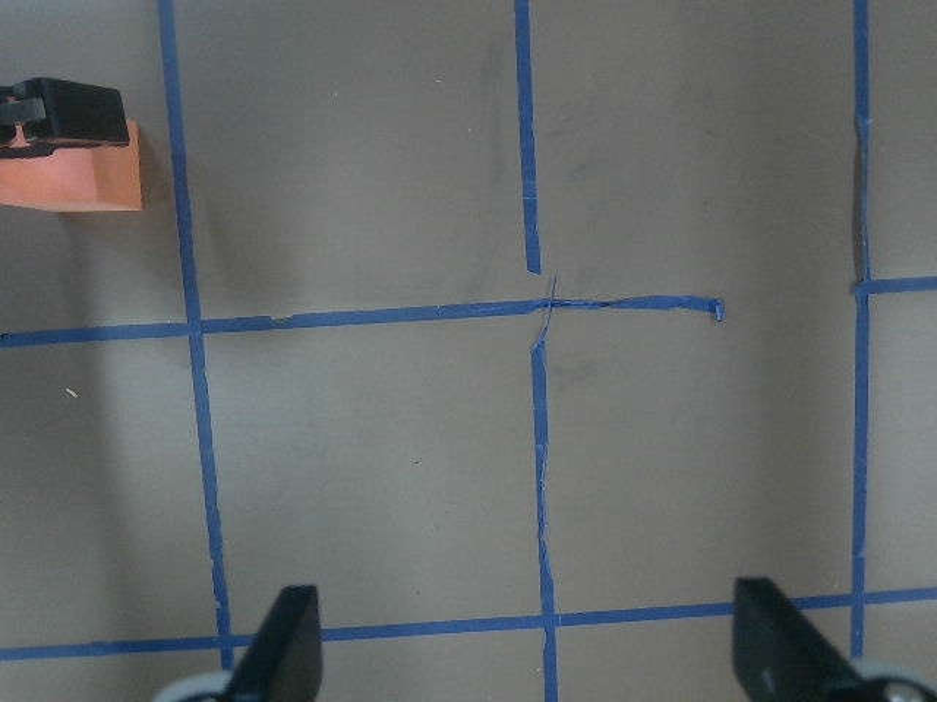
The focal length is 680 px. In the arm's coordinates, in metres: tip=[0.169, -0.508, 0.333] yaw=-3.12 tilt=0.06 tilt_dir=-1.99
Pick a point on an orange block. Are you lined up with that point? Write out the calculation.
Orange block: at (73, 179)
Spot straight below the gripper: (480, 410)
Error right in the image ≈ -0.247 m
Error up in the image ≈ 0.157 m
Image right, in the arm's axes = (cos(yaw), sin(yaw)) = (cos(-3.12), sin(-3.12)) = (-1.000, -0.022)
Image up, in the arm's axes = (-sin(yaw), cos(yaw)) = (0.022, -1.000)
Move = error right · image right + error up · image up = -0.247 · (-1.000, -0.022) + 0.157 · (0.022, -1.000) = (0.250, -0.152) m
Target = tip + move = (0.169, -0.508) + (0.250, -0.152) = (0.419, -0.660) m
Distance to move = √(0.250² + (-0.152)²) = 0.293 m
Lined up (within 0.02 m)? 0.293 ≥ 0.02, so no
